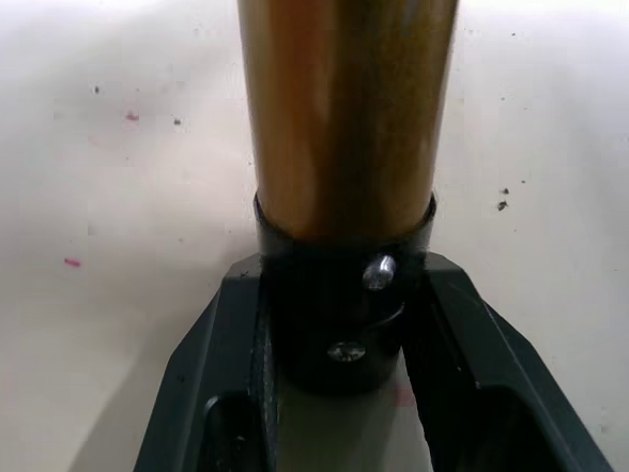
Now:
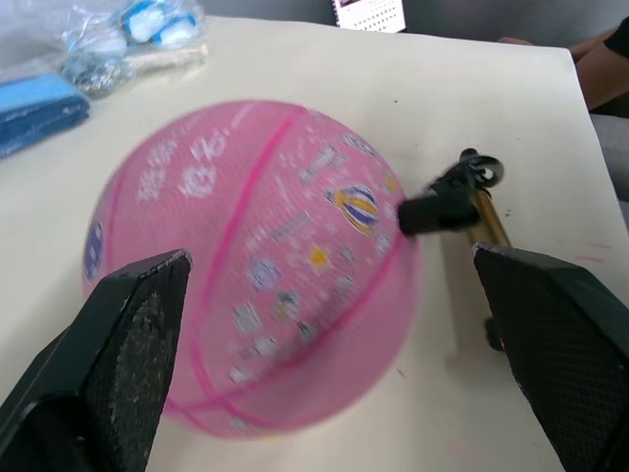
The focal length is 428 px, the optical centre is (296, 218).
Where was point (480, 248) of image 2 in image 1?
on the gripper
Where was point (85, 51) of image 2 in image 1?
out of view
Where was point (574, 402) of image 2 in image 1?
on the gripper
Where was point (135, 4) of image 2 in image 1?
out of view
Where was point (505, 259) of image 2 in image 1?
on the gripper
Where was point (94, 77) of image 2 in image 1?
out of view
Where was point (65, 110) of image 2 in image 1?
out of view
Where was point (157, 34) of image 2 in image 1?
out of view
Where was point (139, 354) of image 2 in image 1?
on the gripper
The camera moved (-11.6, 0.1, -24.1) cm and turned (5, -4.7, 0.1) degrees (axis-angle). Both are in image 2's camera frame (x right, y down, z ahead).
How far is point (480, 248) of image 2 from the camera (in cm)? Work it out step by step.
Match in image 1: it moves with the camera, so can't triangulate
Depth by eye ≈ 10.3 cm
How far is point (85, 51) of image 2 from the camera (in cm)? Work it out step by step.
Match in image 1: out of view, so can't triangulate
Depth by eye ≈ 59.2 cm
